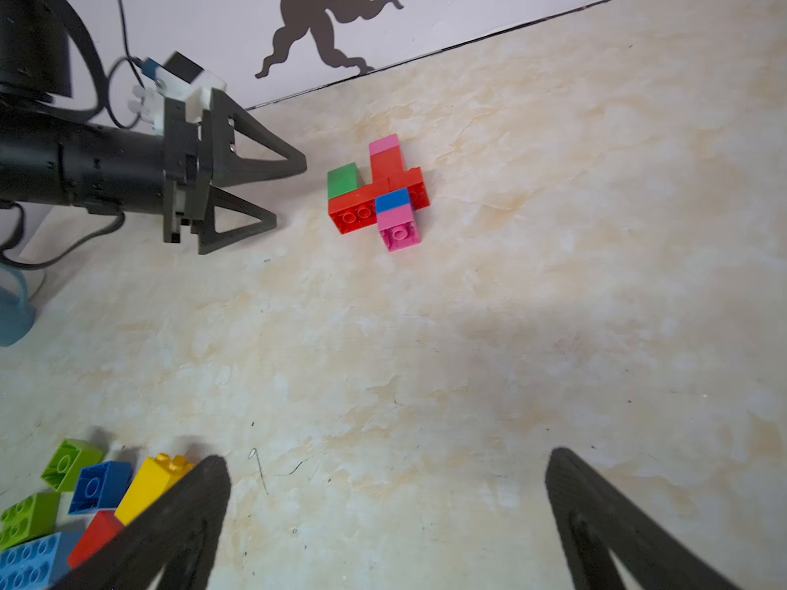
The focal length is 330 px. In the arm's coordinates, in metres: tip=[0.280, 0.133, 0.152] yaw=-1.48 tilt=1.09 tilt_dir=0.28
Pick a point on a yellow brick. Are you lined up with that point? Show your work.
Yellow brick: pixel (162, 472)
Spot straight below the gripper: (464, 501)
Error right in the image ~ -0.214 m
Error up in the image ~ 0.017 m
Image right, in the arm's axes = (cos(yaw), sin(yaw)) = (cos(-1.48), sin(-1.48)) = (0.091, -0.996)
Image up, in the arm's axes = (-sin(yaw), cos(yaw)) = (0.996, 0.091)
Move = error right * image right + error up * image up = -0.214 * (0.091, -0.996) + 0.017 * (0.996, 0.091) = (-0.003, 0.215) m
Target = tip + move = (0.280, 0.133) + (-0.003, 0.215) = (0.277, 0.348) m
Distance to move = sqrt((-0.003)**2 + 0.215**2) = 0.215 m
Lined up (within 0.02 m)? 0.215 >= 0.02, so no
